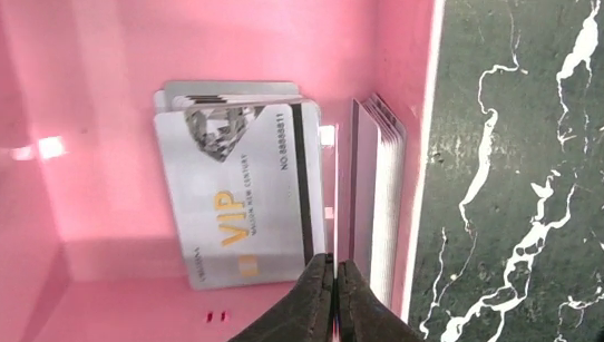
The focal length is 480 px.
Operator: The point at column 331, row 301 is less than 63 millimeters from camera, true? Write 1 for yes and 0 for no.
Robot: 0
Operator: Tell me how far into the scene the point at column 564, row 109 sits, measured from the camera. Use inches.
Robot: Roughly 8.7 inches
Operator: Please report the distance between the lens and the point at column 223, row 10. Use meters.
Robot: Roughly 0.196 meters
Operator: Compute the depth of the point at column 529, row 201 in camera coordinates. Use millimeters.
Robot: Roughly 238 millimeters
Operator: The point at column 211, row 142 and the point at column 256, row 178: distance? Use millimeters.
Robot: Roughly 25 millimeters
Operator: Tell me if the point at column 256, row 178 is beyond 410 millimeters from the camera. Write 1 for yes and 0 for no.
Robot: 0
